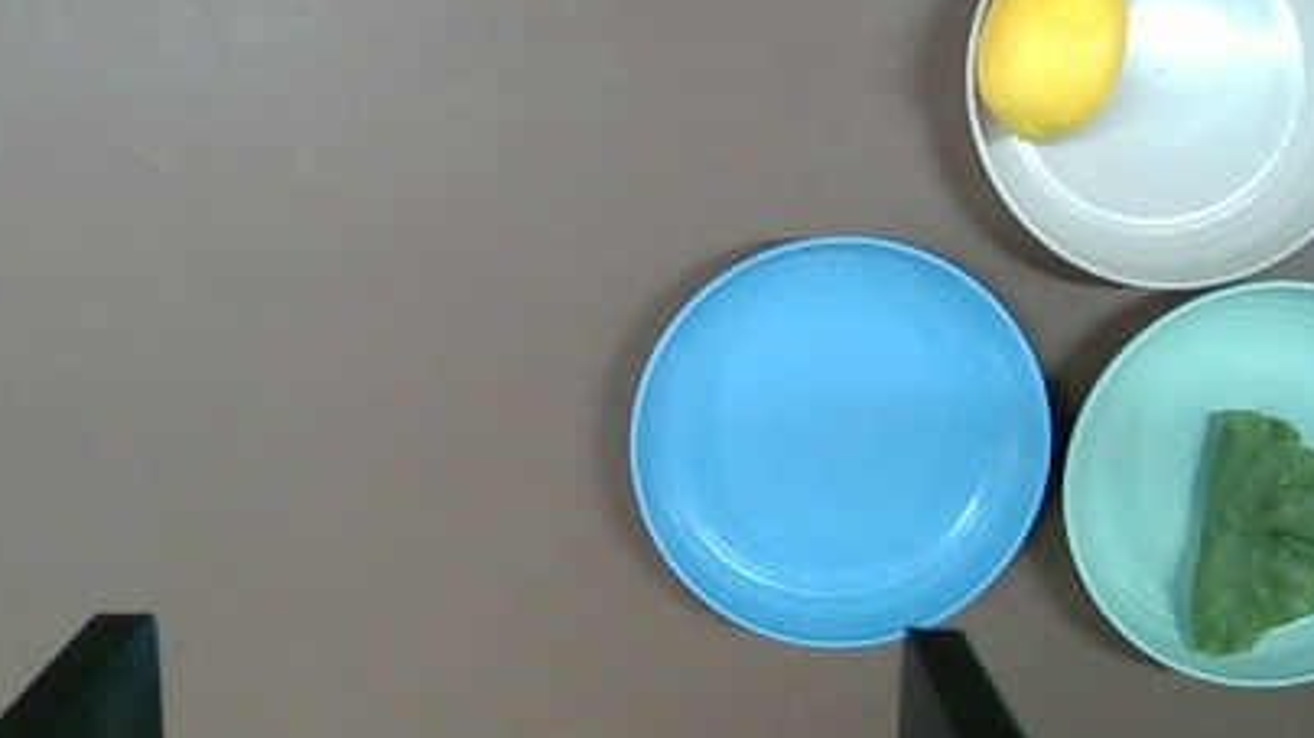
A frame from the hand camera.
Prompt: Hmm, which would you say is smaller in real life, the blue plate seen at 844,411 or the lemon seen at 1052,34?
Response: The lemon

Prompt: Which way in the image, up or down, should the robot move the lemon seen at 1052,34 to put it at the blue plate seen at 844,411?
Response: Down

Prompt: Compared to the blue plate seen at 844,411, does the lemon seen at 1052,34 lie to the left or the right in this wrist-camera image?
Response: Right

